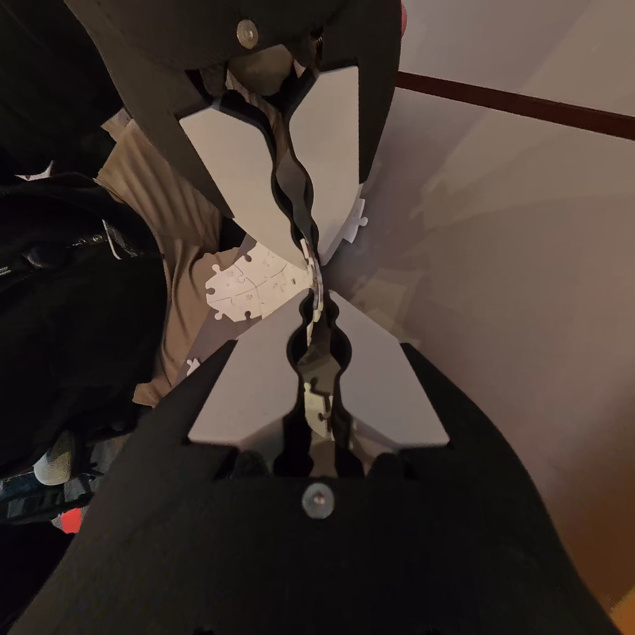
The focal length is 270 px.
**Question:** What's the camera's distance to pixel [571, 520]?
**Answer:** about 10.4 centimetres

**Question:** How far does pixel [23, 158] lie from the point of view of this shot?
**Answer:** about 26.7 centimetres

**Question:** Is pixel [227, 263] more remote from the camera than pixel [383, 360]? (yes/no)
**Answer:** yes

